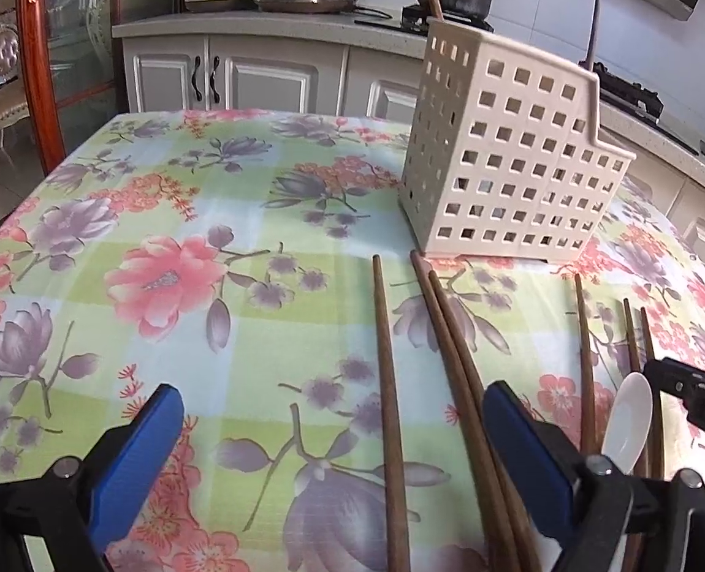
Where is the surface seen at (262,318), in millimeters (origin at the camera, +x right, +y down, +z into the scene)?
(-48, 17, 197)

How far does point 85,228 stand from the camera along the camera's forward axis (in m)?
0.229

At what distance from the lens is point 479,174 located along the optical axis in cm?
20.8

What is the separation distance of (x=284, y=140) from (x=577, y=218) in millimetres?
285

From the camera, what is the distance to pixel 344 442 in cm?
15.5

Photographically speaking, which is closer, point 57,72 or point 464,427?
point 464,427

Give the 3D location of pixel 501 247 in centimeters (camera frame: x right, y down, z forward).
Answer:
(10.5, -2.7, 25.2)

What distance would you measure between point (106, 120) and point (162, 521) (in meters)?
1.491

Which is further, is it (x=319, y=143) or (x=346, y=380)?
(x=319, y=143)

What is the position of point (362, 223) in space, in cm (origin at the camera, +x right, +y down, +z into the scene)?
(0.7, -4.5, 27.2)

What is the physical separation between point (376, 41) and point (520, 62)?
58.0cm

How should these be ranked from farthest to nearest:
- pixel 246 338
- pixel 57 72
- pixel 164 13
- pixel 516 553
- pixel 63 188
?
pixel 164 13
pixel 57 72
pixel 63 188
pixel 246 338
pixel 516 553

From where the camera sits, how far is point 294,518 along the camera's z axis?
0.417 ft

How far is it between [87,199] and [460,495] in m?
0.335

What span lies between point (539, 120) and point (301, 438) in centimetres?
20.8

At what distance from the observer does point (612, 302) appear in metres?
0.254

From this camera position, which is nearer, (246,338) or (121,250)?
(246,338)

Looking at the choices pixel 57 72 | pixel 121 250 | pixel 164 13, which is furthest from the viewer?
pixel 164 13

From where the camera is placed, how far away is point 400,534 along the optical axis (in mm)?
125

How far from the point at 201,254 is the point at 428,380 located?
0.511 ft

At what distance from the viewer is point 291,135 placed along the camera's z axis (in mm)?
376

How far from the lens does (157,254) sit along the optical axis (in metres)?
0.220

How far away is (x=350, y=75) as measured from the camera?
704mm
